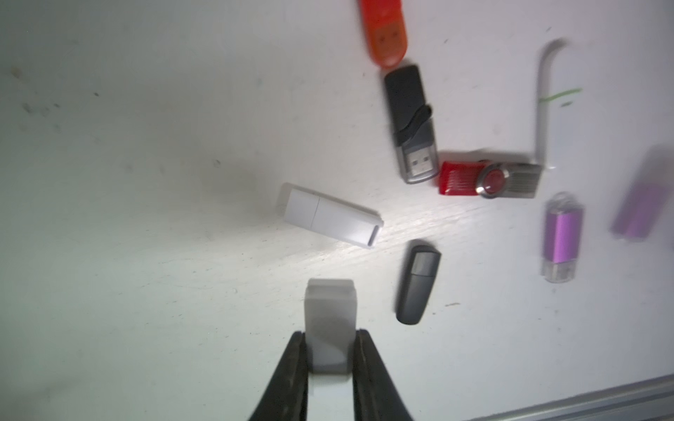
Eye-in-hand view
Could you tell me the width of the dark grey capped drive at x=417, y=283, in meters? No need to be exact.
Approximately 0.02m.
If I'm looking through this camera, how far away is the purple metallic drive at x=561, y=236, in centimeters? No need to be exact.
Approximately 14cm.
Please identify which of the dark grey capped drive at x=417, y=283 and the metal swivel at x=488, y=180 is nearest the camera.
The metal swivel.
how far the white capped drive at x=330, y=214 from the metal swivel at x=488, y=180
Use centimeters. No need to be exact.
Approximately 9cm.
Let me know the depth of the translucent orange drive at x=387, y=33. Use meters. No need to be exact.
Approximately 0.11m.
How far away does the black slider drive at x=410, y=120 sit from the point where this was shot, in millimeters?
Approximately 118mm.
